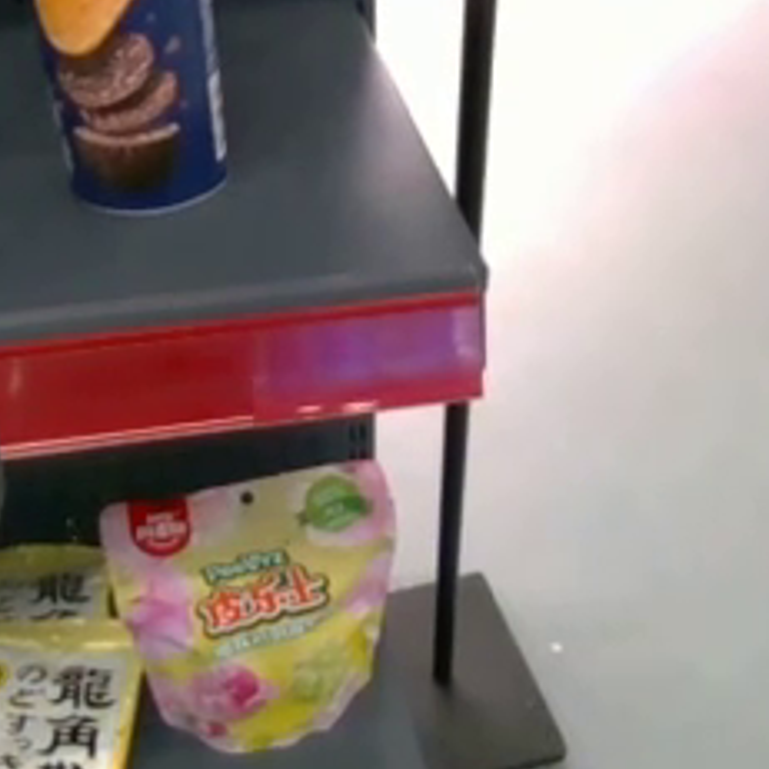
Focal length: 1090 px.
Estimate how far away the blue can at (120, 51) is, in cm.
40.7
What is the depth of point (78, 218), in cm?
44.3
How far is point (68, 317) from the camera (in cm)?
39.0
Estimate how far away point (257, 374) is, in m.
0.406
